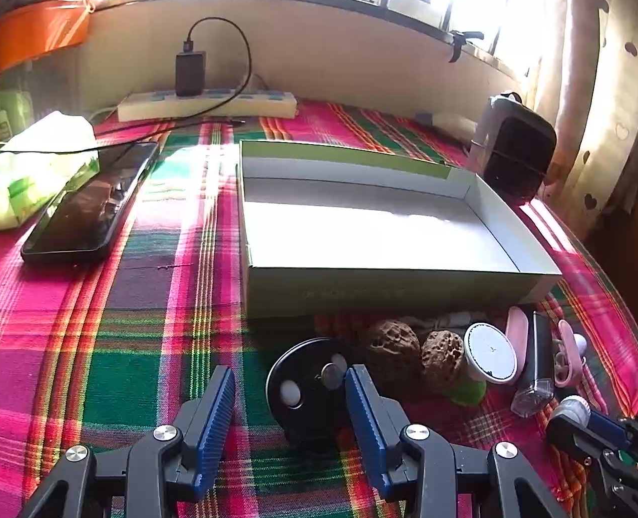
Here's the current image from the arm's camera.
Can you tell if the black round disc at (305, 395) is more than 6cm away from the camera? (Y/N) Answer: Y
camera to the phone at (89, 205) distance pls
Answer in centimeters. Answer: roughly 18.8cm
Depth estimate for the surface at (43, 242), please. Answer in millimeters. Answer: roughly 146mm
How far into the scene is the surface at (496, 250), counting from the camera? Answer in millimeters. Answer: roughly 255mm
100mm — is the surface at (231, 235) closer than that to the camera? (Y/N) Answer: N
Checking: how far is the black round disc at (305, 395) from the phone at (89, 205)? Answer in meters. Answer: roughly 0.212m
